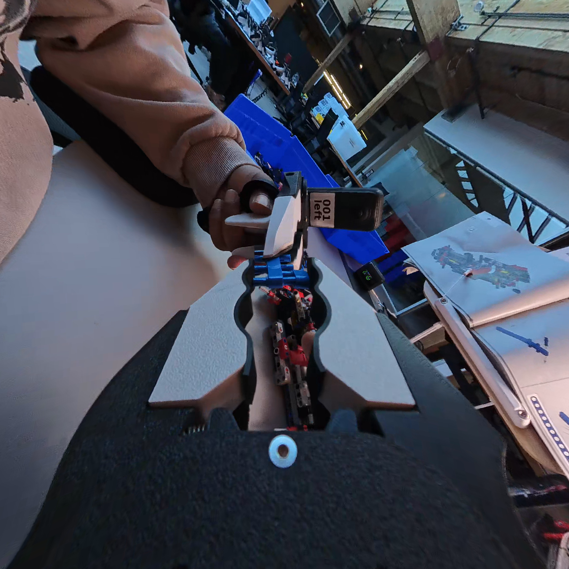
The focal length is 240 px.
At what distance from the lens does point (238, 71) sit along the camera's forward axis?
2.43 metres

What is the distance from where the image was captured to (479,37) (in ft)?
11.45

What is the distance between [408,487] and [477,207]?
19.233 feet

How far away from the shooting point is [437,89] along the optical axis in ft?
15.30

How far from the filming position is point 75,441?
56 mm

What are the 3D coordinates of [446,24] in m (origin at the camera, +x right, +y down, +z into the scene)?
(2.628, -4.224, 3.874)

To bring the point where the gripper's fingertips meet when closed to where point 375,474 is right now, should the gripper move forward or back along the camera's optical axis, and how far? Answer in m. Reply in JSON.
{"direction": "back", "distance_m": 0.106}

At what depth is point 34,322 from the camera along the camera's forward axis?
14.0cm

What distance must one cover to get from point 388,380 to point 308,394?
0.654ft

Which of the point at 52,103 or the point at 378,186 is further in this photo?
the point at 378,186

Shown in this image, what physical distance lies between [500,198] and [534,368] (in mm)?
5193

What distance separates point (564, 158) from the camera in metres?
3.31

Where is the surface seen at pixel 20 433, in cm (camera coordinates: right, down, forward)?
(-12.6, 7.1, 11.4)

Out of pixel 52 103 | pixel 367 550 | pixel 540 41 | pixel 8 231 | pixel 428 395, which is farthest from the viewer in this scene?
pixel 540 41

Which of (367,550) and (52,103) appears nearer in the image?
(367,550)

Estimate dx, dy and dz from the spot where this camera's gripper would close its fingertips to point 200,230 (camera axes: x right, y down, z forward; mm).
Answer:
(-105, -54, 148)

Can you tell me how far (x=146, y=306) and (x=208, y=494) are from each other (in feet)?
0.59

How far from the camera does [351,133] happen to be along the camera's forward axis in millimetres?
3977

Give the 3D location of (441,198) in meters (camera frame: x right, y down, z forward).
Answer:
(3.051, -1.677, 4.633)

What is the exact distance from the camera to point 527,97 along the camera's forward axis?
3.68m

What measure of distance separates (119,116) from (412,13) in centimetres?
589.9

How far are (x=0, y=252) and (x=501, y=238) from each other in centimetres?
69.8

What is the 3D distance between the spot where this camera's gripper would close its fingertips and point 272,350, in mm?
155

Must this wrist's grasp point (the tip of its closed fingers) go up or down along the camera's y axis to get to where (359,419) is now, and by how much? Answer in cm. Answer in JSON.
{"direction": "down", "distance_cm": 5.1}

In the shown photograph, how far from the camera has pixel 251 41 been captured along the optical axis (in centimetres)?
208.3

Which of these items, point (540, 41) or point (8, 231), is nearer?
point (8, 231)

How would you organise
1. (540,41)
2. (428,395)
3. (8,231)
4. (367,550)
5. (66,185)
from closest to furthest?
(367,550) → (428,395) → (8,231) → (66,185) → (540,41)
